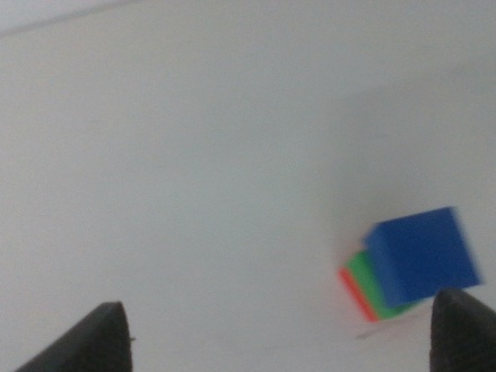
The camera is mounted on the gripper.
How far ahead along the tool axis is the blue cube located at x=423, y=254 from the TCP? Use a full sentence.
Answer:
For the fingertips to be even with the blue cube located at x=423, y=254, the arm must advance 185 mm.
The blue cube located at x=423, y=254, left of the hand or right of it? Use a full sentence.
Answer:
The blue cube located at x=423, y=254 lies to the gripper's right.
